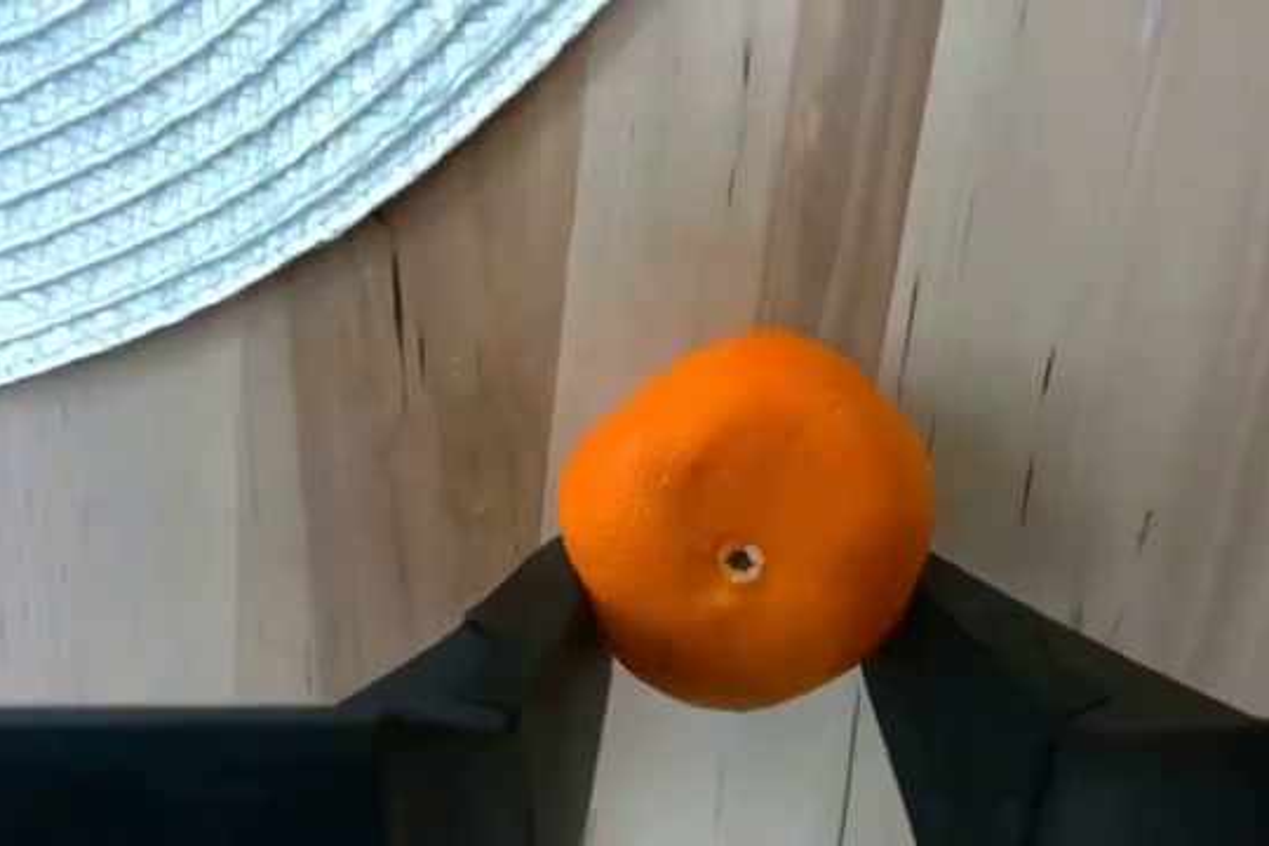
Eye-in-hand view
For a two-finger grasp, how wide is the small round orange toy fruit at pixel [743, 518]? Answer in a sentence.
The breadth of the small round orange toy fruit at pixel [743, 518] is about 4.0cm.
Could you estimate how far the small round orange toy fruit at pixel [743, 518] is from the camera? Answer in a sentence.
Looking through the camera, the small round orange toy fruit at pixel [743, 518] is about 7.9cm away.
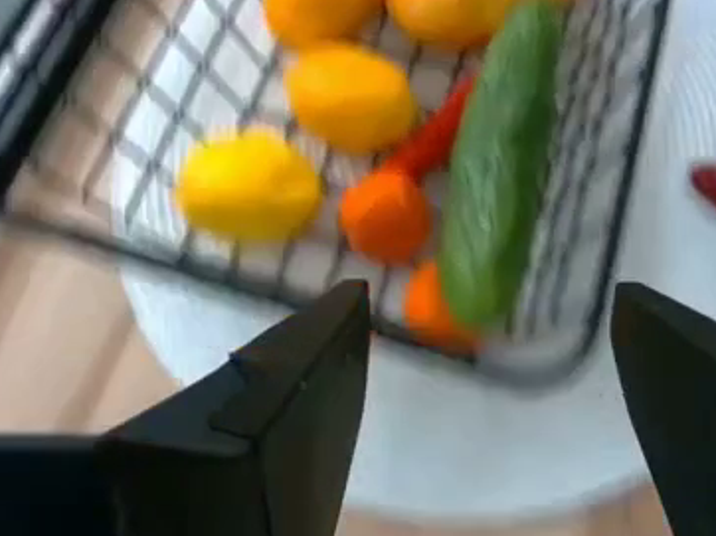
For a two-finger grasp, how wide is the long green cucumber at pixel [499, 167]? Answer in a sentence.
The breadth of the long green cucumber at pixel [499, 167] is about 4.2cm.
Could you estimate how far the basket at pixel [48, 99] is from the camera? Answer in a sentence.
Looking through the camera, the basket at pixel [48, 99] is about 33.9cm away.
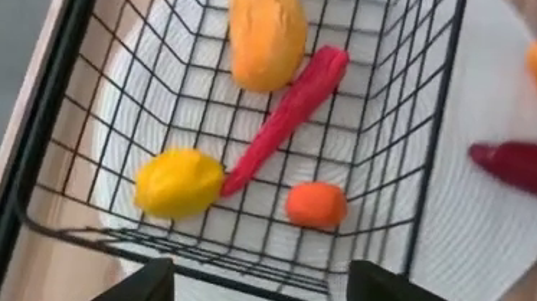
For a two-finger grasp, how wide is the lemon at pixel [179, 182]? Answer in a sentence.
The breadth of the lemon at pixel [179, 182] is about 6.4cm.
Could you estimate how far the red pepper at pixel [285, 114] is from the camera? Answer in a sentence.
Looking through the camera, the red pepper at pixel [285, 114] is about 34.4cm away.
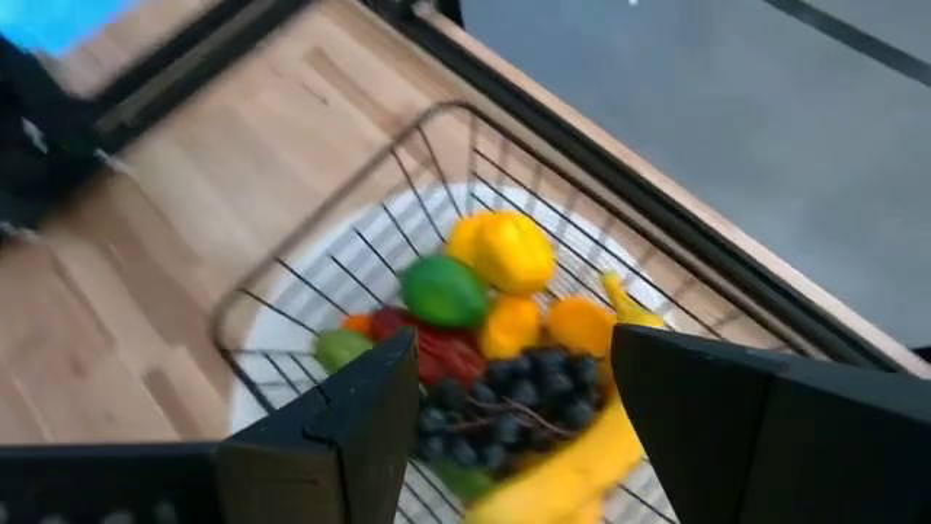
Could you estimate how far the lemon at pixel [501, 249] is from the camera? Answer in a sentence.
Looking through the camera, the lemon at pixel [501, 249] is about 33.3cm away.
